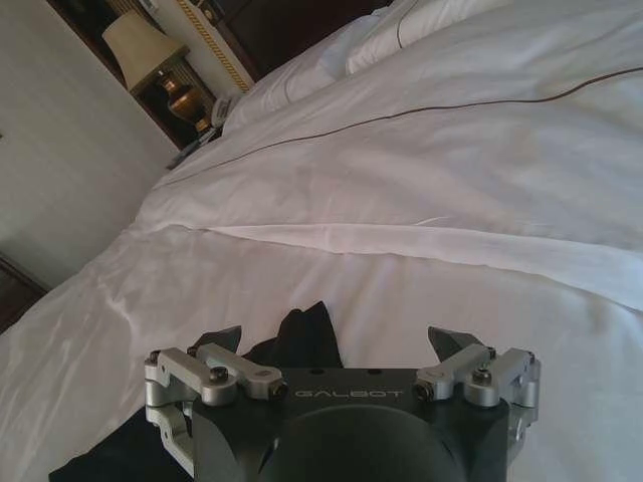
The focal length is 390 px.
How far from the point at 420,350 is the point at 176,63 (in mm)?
2506

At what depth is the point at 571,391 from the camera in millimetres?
218

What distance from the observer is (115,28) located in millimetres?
2041

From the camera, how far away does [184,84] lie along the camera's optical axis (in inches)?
90.42

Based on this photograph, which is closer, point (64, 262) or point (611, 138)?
point (611, 138)

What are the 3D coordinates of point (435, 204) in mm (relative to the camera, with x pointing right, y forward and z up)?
(105, 349, 35)

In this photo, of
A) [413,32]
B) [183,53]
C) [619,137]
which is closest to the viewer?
[619,137]

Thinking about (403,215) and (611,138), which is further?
(403,215)

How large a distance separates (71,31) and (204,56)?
1.575 m

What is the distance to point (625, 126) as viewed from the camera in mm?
287

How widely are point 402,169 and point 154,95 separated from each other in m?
3.374

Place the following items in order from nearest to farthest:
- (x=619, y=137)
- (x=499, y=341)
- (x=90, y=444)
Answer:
(x=499, y=341), (x=619, y=137), (x=90, y=444)

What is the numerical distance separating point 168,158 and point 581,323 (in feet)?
11.971

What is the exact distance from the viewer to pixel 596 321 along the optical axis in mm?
235

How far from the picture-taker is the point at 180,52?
7.199 ft

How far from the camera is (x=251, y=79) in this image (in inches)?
81.65

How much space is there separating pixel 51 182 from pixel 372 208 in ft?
11.015

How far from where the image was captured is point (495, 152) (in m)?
0.343

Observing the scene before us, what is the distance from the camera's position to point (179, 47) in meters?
2.148

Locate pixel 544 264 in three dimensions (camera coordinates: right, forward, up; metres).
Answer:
(0.155, 0.268, -0.014)

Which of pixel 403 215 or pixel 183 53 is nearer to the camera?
pixel 403 215

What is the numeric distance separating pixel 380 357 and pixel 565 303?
136 millimetres

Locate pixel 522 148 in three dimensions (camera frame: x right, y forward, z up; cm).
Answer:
(17.3, 32.9, 8.1)
